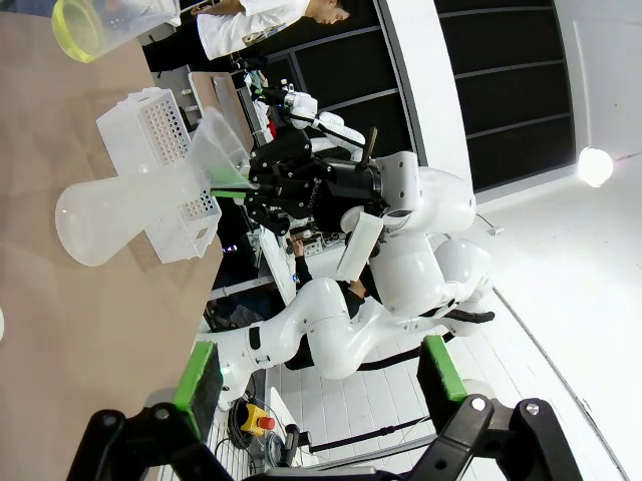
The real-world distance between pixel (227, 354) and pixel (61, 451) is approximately 57.8 centimetres.
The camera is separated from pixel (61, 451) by 23.1 centimetres.
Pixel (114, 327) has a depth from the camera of 39.2 centimetres.
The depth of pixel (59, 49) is 36.6 centimetres.
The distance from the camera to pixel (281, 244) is 236.9 centimetres.
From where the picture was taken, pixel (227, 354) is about 80.5 centimetres away.
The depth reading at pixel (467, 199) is 45.6 centimetres.
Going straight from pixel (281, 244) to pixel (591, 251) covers 290.4 centimetres.
